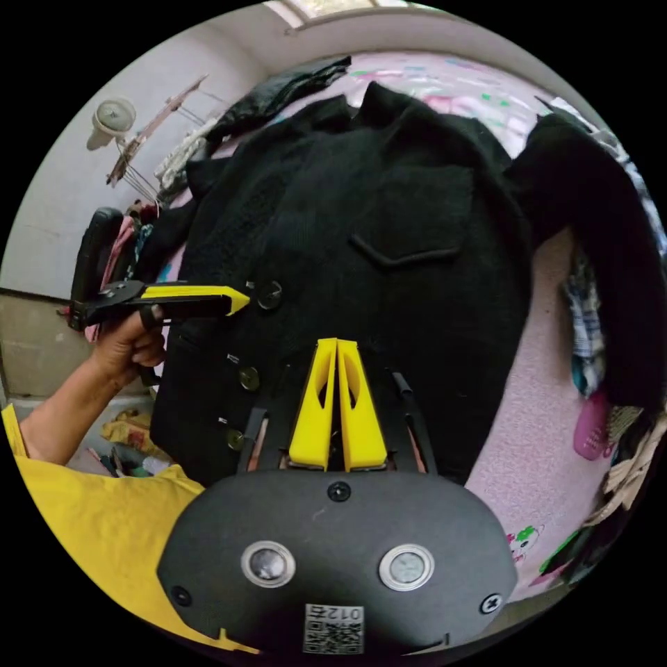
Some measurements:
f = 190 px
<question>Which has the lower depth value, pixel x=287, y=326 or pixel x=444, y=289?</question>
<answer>pixel x=444, y=289</answer>
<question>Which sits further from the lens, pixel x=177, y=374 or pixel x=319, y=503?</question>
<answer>pixel x=177, y=374</answer>
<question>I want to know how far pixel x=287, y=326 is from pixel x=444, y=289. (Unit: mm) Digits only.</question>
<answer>152</answer>
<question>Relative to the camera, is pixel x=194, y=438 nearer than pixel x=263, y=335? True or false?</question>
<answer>False.</answer>
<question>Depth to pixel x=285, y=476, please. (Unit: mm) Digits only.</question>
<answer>46</answer>
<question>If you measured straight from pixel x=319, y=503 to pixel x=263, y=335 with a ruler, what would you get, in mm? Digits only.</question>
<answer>191</answer>
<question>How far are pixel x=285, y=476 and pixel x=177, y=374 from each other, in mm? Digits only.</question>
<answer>366</answer>
